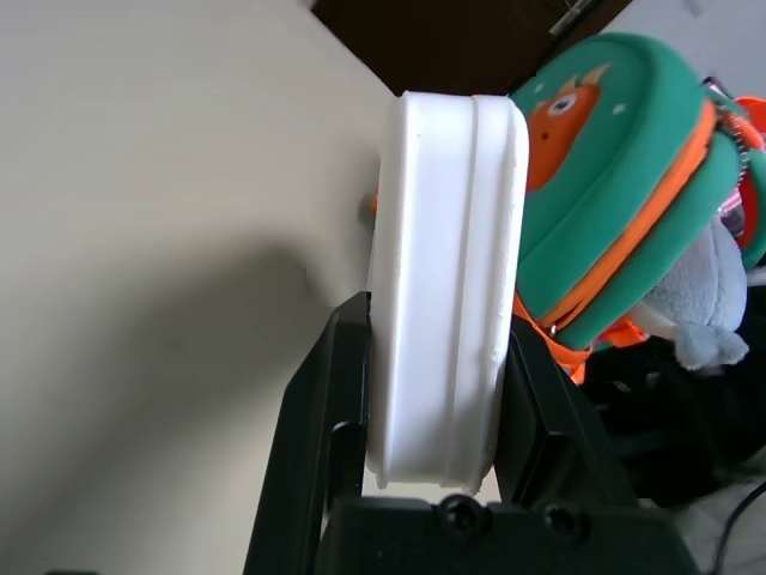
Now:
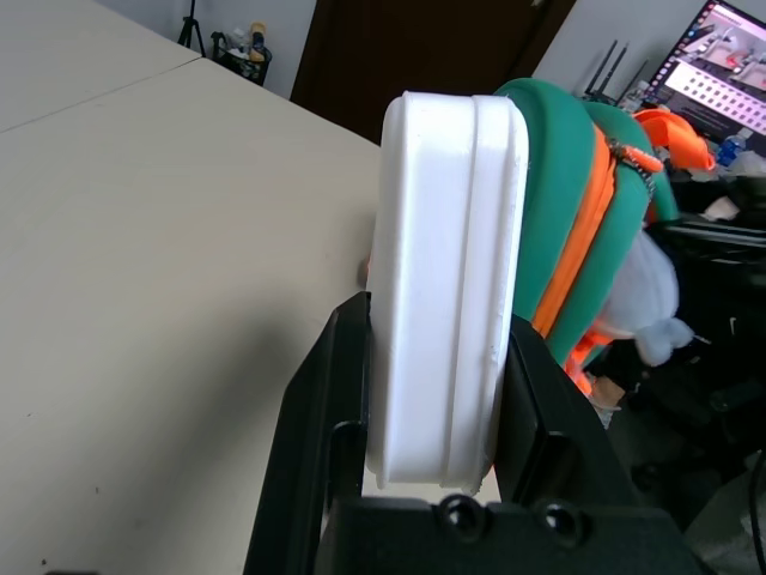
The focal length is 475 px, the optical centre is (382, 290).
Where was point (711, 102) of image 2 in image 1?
hidden
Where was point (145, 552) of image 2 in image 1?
[93, 439]
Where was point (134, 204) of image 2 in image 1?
[140, 56]
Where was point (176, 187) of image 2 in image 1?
[190, 58]
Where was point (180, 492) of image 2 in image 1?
[146, 381]
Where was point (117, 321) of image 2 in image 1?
[100, 171]
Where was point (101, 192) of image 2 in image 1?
[102, 29]
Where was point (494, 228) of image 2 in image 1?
moved
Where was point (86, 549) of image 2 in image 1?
[17, 417]
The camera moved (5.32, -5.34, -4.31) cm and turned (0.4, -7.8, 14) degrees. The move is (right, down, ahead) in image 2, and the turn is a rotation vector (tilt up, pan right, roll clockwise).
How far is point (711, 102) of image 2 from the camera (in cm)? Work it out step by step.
Match in image 1: hidden, so can't triangulate
Estimated depth ≈ 157.2 cm
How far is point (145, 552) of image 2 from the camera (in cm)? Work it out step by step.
Match in image 1: (93, 439)
Lens distortion: small
Corrected for the turn = (93, 439) rotated by (-0.4, 7.8, -14) degrees = (215, 487)
Disparity in x = 215 - 145 = 70 px
Pixels from centre = 215 - 382 = -167 px
Depth = (focal length * move right - pixels from centre * move ahead) / disparity = (475 * 5.32 - (-167) * (-4.31)) / 70 = (2527 - 719.77) / 70 = 1807.23 / 70 = 25.8 cm
